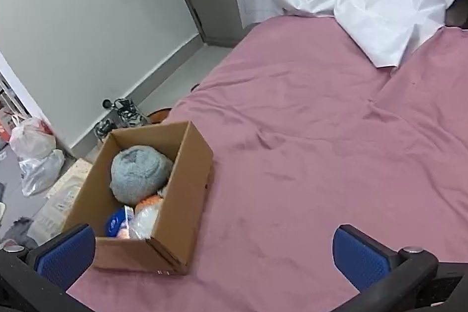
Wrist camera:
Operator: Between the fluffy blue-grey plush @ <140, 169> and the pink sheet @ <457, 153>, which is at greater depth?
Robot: The fluffy blue-grey plush.
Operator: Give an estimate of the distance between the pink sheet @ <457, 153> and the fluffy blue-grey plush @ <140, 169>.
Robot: Roughly 436 mm.
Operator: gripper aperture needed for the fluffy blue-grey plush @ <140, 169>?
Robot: Roughly 93 mm.
